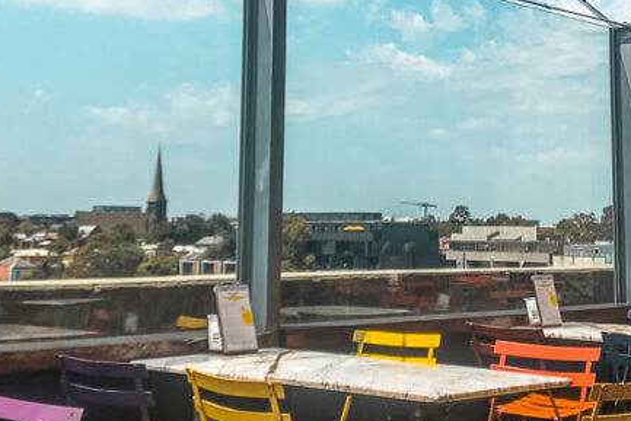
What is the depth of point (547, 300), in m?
6.34
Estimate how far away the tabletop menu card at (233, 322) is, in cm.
474.2
